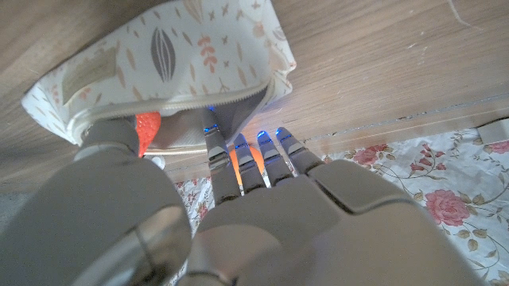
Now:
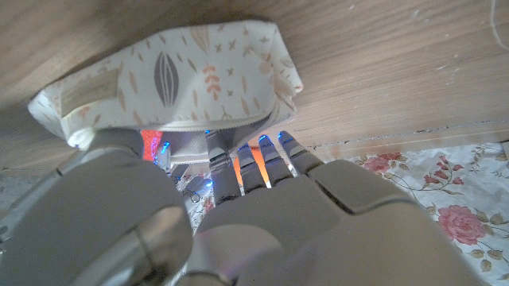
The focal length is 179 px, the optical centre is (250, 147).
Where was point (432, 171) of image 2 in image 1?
[417, 159]
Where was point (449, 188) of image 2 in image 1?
[434, 174]
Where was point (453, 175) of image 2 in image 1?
[436, 162]
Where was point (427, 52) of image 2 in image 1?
[396, 30]
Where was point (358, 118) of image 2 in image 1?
[342, 105]
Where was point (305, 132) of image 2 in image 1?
[294, 123]
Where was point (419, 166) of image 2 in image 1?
[405, 155]
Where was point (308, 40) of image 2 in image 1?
[286, 19]
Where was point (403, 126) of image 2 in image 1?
[385, 113]
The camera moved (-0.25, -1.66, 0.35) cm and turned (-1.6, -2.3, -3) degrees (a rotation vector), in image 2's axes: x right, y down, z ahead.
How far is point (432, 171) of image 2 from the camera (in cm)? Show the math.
In image 1: (417, 159)
Lens distortion: small
Without the rotation = (417, 159) rotated by (1.6, 2.3, 3) degrees = (430, 164)
Shift in y = 164 - 171 = -7 px, too small to triangulate
Depth ~ 46.8 cm
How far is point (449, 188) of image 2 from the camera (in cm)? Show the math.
In image 1: (434, 174)
Lens distortion: small
Without the rotation = (434, 174) rotated by (1.6, 2.3, 3) degrees = (447, 180)
Shift in y = 180 - 188 = -8 px, too small to triangulate
Depth ~ 44.4 cm
